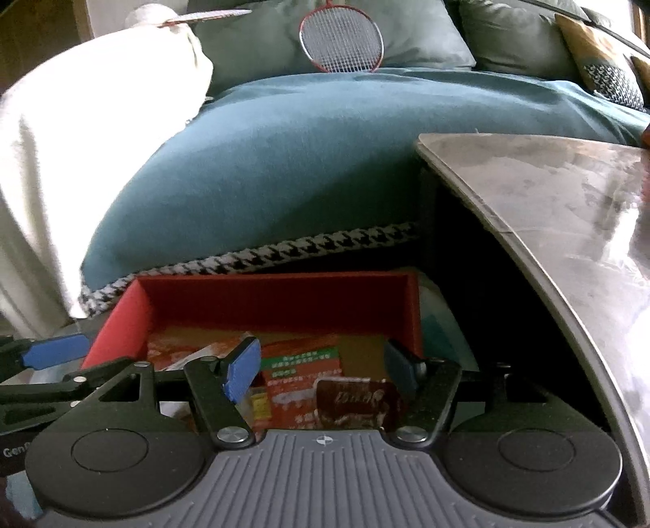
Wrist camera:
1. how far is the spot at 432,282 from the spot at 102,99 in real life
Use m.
0.459 meters.
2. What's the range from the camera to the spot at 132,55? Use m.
0.306 meters.
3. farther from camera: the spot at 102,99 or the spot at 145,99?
The spot at 145,99.
